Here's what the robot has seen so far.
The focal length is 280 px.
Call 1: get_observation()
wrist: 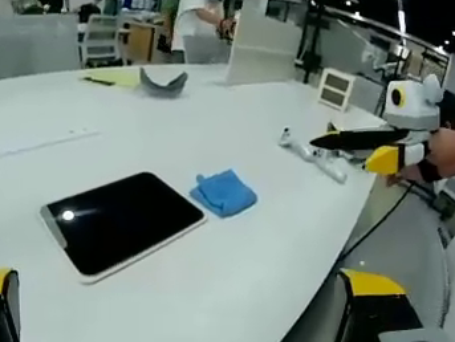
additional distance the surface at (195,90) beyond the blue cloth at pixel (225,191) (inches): 24
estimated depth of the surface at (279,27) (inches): 57
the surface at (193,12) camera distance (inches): 62
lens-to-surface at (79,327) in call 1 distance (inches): 10
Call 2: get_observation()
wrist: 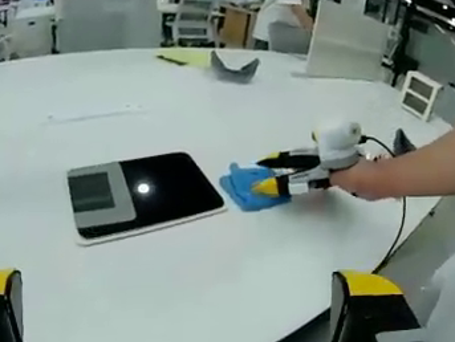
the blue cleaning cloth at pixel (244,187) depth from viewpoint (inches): 19
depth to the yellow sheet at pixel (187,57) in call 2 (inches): 43
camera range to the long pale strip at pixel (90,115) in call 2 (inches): 23
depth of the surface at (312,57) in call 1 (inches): 85
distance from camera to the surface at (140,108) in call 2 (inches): 26
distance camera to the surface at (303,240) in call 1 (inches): 19
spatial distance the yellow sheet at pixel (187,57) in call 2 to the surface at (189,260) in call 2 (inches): 38
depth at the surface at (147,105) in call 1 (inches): 34
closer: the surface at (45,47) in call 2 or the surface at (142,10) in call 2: surface at (142,10) in call 2
